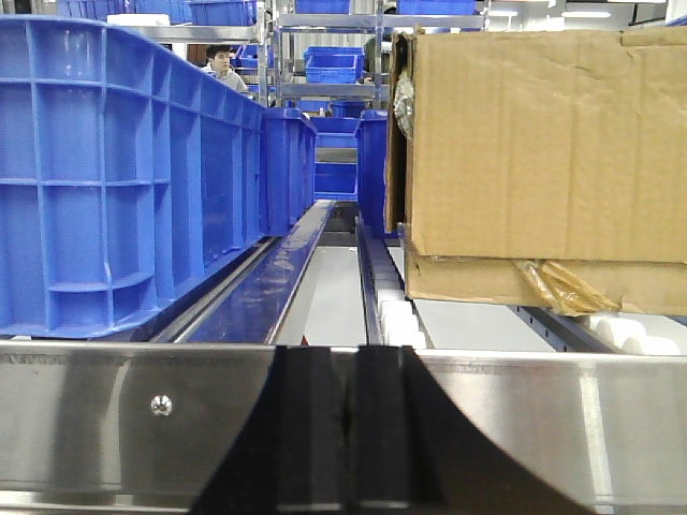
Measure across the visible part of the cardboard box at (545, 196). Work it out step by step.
True span ≈ 18.9 cm
Endpoints: (545, 32), (545, 306)
Span in pixels = 306 - 32 = 274 px
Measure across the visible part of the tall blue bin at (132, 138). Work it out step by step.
True span ≈ 15.8 cm
Endpoints: (132, 31), (132, 327)
Span in pixels = 327 - 31 = 296 px
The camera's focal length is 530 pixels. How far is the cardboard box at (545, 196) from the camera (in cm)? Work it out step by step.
Distance from the camera = focal length * true span / span in pixels = 530 * 18.9 / 274 = 36.6 cm
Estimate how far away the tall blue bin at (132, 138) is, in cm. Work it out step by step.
Distance from the camera = focal length * true span / span in pixels = 530 * 15.8 / 296 = 28.3 cm
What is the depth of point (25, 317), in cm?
28.5
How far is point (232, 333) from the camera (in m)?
0.304
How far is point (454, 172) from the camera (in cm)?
37.9
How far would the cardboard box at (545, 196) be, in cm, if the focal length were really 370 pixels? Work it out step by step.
Distance from the camera = focal length * true span / span in pixels = 370 * 18.9 / 274 = 25.5 cm
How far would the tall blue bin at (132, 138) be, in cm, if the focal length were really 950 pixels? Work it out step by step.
Distance from the camera = focal length * true span / span in pixels = 950 * 15.8 / 296 = 50.7 cm
